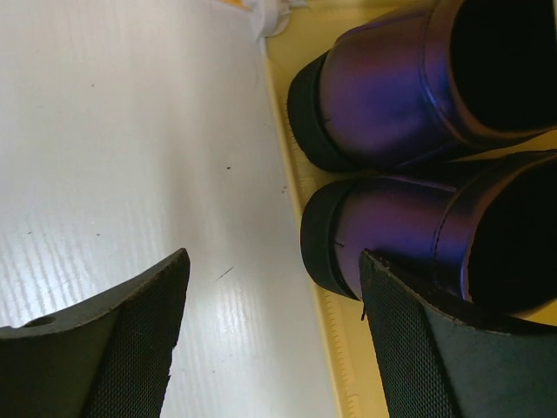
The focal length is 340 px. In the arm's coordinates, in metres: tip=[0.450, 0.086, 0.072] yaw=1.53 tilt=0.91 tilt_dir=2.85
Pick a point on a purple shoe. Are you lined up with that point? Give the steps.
Purple shoe: pixel (441, 78)
Where the gripper would land if it went straight down: (243, 244)
Gap right in the image ≈ 0.049 m
Gap up in the image ≈ 0.066 m
Image right, in the arm's axes = (cos(yaw), sin(yaw)) = (cos(1.53), sin(1.53)) = (0.041, 0.999)
Image up, in the arm's axes = (-sin(yaw), cos(yaw)) = (-0.999, 0.041)
Move = gap right × image right + gap up × image up = 0.049 × (0.041, 0.999) + 0.066 × (-0.999, 0.041) = (-0.064, 0.052) m
New position = tip + move = (0.450, 0.086) + (-0.064, 0.052) = (0.386, 0.138) m
Distance to move = √((-0.064)² + 0.052²) = 0.082 m
Lined up (within 0.02 m)? 0.082 ≥ 0.02, so no
